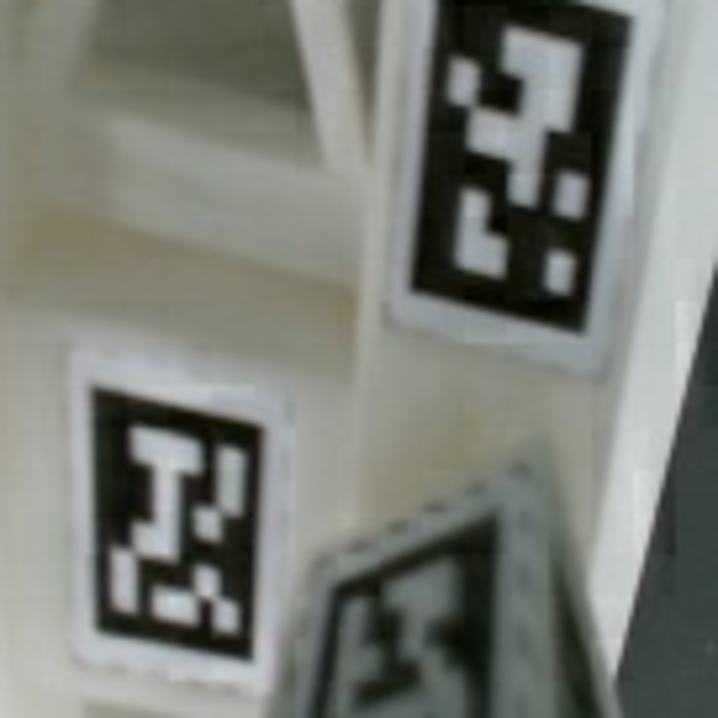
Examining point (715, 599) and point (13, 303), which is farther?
point (715, 599)

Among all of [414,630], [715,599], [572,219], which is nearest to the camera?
[414,630]

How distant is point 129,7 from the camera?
0.118 metres

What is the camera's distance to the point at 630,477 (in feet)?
0.573

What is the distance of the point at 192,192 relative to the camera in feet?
0.342

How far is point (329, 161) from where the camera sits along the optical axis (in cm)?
10.3

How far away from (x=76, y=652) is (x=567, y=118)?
72 millimetres

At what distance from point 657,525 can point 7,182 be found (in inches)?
6.63

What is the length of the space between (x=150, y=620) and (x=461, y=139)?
0.173 feet

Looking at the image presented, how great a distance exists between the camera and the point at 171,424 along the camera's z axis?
0.102 metres

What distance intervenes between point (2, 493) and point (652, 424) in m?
0.125

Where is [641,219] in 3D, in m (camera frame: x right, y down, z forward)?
(0.032, -0.009, 0.095)

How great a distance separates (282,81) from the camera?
0.111 m

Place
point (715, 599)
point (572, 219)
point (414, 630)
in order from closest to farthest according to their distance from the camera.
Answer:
point (414, 630)
point (572, 219)
point (715, 599)

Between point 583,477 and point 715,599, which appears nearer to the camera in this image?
point 583,477

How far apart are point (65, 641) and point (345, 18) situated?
0.057 m

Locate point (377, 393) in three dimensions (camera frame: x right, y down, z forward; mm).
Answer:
(2, 2, 101)

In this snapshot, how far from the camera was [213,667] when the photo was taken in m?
0.110

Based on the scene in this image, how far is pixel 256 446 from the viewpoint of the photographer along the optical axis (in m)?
0.102

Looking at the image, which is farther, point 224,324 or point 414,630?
point 224,324

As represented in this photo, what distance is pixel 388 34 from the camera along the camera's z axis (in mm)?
90

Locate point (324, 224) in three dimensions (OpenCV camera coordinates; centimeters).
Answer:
(-0.4, -0.9, 10.5)
